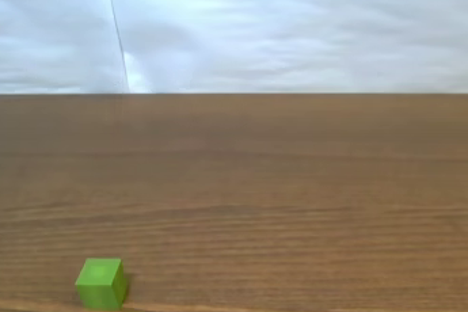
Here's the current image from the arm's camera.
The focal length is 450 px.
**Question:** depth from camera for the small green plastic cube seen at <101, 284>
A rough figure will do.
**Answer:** Approximately 12 inches.

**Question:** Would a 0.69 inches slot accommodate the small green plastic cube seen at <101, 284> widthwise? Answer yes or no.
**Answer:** no

